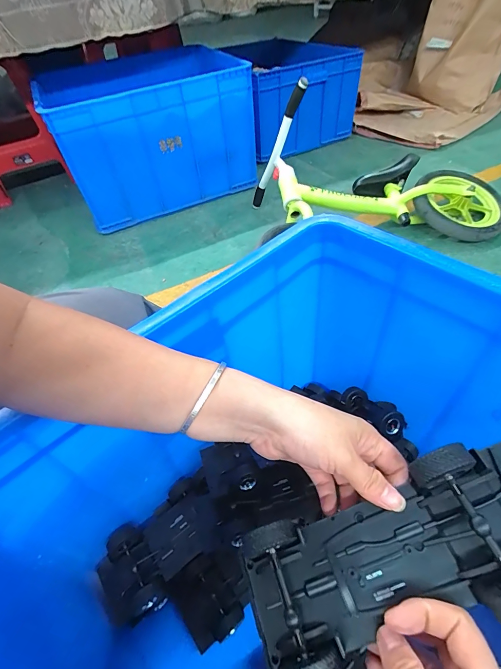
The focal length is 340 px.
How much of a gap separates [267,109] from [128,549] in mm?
1325

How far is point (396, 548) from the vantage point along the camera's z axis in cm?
21.5

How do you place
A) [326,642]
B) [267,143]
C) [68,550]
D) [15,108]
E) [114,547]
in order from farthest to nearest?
[15,108] → [267,143] → [114,547] → [68,550] → [326,642]

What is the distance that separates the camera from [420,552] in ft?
0.687

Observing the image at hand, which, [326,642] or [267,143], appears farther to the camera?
[267,143]

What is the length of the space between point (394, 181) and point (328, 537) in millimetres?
1001

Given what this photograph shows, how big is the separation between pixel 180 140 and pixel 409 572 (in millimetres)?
1104

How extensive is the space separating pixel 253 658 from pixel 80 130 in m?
1.098

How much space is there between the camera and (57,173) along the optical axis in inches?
52.88

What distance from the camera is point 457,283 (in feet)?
1.053

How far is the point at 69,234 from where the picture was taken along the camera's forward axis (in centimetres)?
111.7

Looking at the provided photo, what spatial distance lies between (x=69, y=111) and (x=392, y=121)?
1.396 m

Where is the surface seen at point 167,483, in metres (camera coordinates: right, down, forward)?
(-0.119, 0.212, 0.481)

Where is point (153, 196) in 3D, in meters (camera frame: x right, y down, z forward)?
(-0.305, -0.433, 1.059)

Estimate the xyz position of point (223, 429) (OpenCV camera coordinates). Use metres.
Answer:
(-0.018, 0.065, 0.232)

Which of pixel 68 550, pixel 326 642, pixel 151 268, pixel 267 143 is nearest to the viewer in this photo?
pixel 326 642

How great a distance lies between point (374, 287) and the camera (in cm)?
40.8

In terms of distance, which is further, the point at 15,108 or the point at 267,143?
the point at 15,108

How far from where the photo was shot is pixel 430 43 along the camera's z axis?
134.1cm

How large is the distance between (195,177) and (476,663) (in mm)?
1176

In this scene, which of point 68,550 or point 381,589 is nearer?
point 381,589

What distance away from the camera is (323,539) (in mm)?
231

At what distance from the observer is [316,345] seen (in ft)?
1.666
